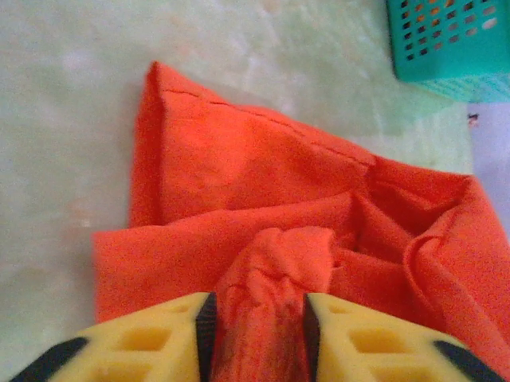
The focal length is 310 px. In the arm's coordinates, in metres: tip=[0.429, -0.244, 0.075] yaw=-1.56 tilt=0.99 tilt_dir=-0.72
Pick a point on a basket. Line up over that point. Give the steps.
Basket: pixel (450, 47)
Spot straight below the gripper: (258, 288)
Gap right in the image ≈ 0.230 m
Gap up in the image ≈ 0.187 m
Image right, in the arm's axes = (cos(yaw), sin(yaw)) = (cos(-1.56), sin(-1.56)) = (0.011, -1.000)
Image up, in the arm's axes = (-sin(yaw), cos(yaw)) = (1.000, 0.011)
Move = gap right × image right + gap up × image up = 0.230 × (0.011, -1.000) + 0.187 × (1.000, 0.011) = (0.190, -0.228) m
New position = tip + move = (0.429, -0.244) + (0.190, -0.228) = (0.619, -0.472) m
Distance to move = √(0.190² + (-0.228)²) = 0.297 m
Lined up already (within 0.02 m)? 0.297 ≥ 0.02, so no
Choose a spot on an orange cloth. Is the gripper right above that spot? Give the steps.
Orange cloth: pixel (260, 210)
Spot straight below the gripper: (258, 288)
Gap right in the image ≈ 0.030 m
Gap up in the image ≈ 0.028 m
Image right, in the arm's axes = (cos(yaw), sin(yaw)) = (cos(-1.56), sin(-1.56)) = (0.011, -1.000)
Image up, in the arm's axes = (-sin(yaw), cos(yaw)) = (1.000, 0.011)
Move = gap right × image right + gap up × image up = 0.030 × (0.011, -1.000) + 0.028 × (1.000, 0.011) = (0.028, -0.030) m
New position = tip + move = (0.429, -0.244) + (0.028, -0.030) = (0.457, -0.274) m
Distance to move = √(0.028² + (-0.030)²) = 0.041 m
Lined up (within 0.02 m)? 0.041 ≥ 0.02, so no
